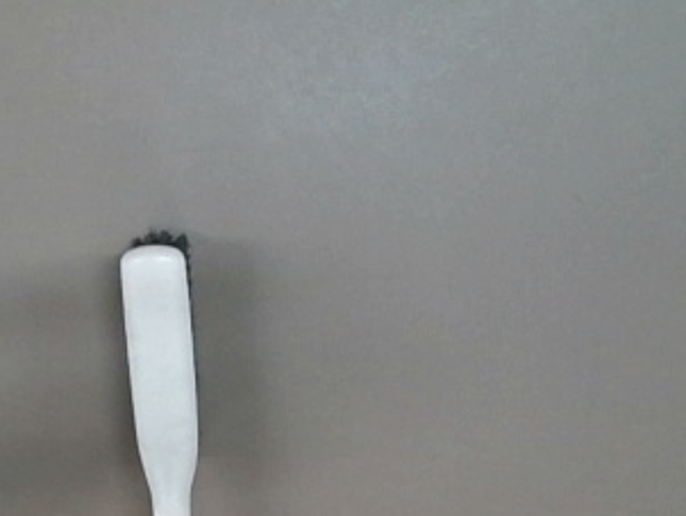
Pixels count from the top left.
Give an estimate of the distance between the point at (x=126, y=514) and the point at (x=464, y=489). Measure in cm. It comes to 22.7 cm.
The point at (x=516, y=487) closer than 20 cm to the lens? True or false? False.
What's the distance to the point at (x=464, y=489) from the camera position? Measure in cm. 58.7 cm or so.
Compute the norm of the vector from the point at (x=296, y=121) to the point at (x=603, y=387). Measure in cm. roughly 26.1 cm
Say the depth of the point at (x=603, y=387). Measure in cm. That's 58.9 cm.
Distance of the point at (x=410, y=460) from the lens? Measure in cm. Roughly 58.0 cm.
The point at (x=296, y=121): less than 100 cm from camera? True or false? True.
Measure how far the point at (x=410, y=460) and the point at (x=101, y=80) are from each other. Measure in cm. Estimated: 31.0 cm.
